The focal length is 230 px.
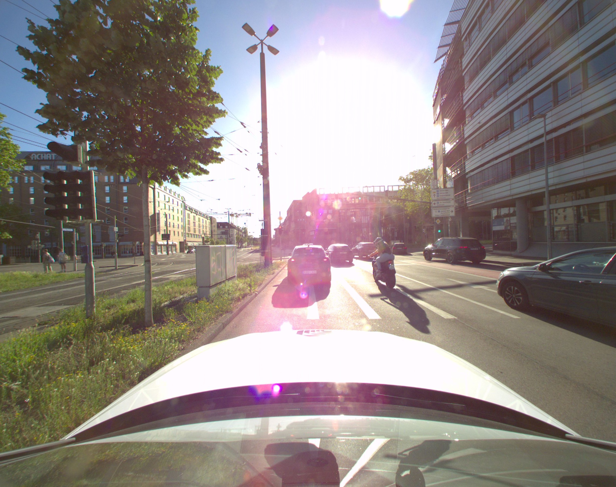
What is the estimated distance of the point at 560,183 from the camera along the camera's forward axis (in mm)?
13451

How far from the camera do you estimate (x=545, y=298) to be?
445cm

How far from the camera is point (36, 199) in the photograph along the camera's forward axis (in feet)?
197

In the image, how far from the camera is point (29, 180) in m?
60.0

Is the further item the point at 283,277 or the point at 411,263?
the point at 411,263

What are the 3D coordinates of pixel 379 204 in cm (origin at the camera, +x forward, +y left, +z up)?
(7734, -2263, 1253)

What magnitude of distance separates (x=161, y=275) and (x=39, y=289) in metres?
5.01

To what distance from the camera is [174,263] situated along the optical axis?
82.0ft

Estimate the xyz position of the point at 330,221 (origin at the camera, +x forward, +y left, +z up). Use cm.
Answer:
(7789, -623, 688)

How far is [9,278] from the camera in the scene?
14.0 metres

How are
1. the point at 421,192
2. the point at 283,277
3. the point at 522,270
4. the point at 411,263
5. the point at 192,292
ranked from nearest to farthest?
the point at 522,270 < the point at 192,292 < the point at 283,277 < the point at 411,263 < the point at 421,192

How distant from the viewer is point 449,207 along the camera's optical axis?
23.4 meters

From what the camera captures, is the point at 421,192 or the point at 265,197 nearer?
the point at 265,197

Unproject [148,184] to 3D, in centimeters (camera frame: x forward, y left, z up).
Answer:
(421, 299, 104)

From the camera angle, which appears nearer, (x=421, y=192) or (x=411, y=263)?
(x=411, y=263)

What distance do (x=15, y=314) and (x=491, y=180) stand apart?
26817 mm

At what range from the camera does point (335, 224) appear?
77911 mm

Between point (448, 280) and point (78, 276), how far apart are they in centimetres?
2097

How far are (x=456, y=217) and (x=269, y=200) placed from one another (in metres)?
24.8

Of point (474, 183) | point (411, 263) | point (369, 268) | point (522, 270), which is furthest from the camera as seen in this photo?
point (474, 183)

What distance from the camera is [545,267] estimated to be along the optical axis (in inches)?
172

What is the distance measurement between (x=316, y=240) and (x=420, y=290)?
7096 centimetres

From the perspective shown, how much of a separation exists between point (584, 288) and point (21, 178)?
99.2m
